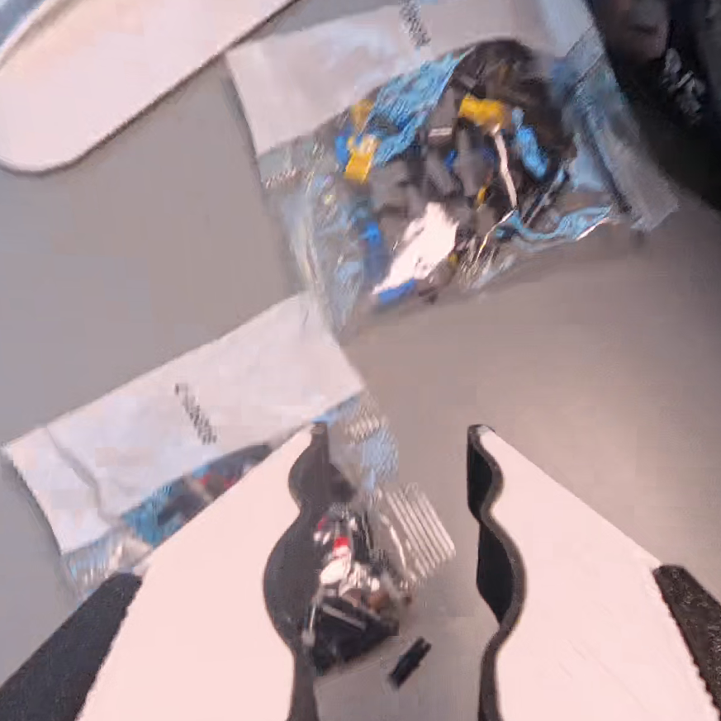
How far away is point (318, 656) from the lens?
0.195m

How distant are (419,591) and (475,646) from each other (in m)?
0.025

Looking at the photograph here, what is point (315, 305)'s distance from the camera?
24.5 centimetres

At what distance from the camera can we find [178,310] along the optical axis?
0.863ft

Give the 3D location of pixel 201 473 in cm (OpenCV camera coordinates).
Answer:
(-5.2, 3.8, 21.8)

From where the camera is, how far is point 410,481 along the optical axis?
8.71 inches

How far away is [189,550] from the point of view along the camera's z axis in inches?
3.80

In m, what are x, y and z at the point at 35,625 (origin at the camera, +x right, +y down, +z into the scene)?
(-0.111, 0.091, 0.220)

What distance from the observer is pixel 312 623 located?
196 mm

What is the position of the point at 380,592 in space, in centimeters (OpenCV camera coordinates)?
(0.6, 7.3, 19.9)

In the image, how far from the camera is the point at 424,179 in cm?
25.3

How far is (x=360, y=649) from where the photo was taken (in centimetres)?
19.3

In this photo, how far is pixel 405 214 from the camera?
0.251 m
